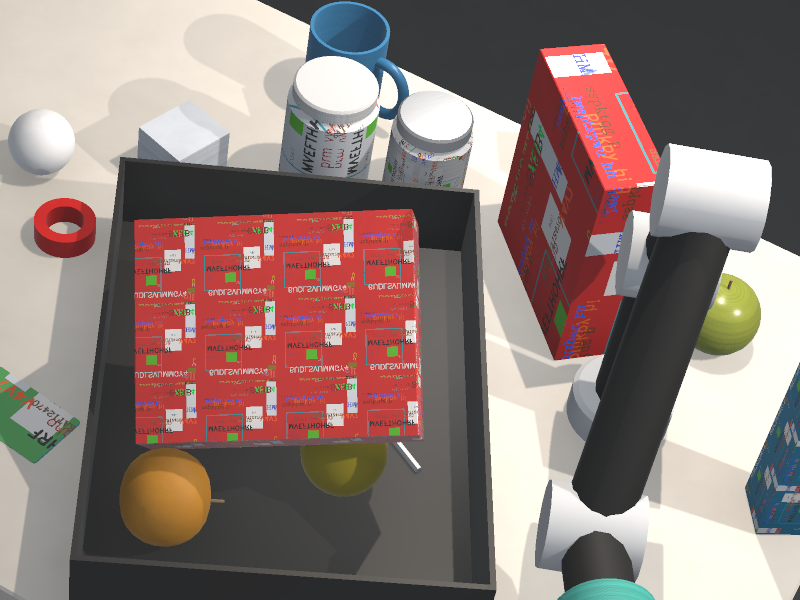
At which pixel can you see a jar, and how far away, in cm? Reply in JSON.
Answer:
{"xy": [330, 119], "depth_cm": 166.6}

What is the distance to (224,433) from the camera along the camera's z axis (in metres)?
1.447

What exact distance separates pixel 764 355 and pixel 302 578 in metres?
0.505

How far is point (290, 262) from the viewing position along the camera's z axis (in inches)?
57.53

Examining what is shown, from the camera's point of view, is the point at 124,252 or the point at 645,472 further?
the point at 124,252

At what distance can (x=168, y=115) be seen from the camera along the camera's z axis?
5.722 feet

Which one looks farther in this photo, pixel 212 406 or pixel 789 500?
pixel 789 500

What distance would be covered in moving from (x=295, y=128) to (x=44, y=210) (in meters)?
0.221

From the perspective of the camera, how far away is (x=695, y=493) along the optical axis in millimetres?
1606

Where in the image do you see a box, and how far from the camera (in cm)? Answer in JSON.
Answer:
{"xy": [575, 194], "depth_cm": 158.9}

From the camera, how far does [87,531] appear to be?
59.12 inches

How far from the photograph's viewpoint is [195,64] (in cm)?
186.3

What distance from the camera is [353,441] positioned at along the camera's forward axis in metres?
1.480

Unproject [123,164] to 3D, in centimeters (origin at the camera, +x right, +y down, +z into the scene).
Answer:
(-22.7, -11.1, 165.9)

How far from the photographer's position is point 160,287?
57.71 inches

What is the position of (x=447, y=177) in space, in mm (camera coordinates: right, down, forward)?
(41, -105, 1727)

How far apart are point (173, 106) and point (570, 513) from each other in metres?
0.619

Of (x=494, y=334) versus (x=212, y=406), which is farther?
(x=494, y=334)

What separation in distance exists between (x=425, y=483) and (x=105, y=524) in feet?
0.820
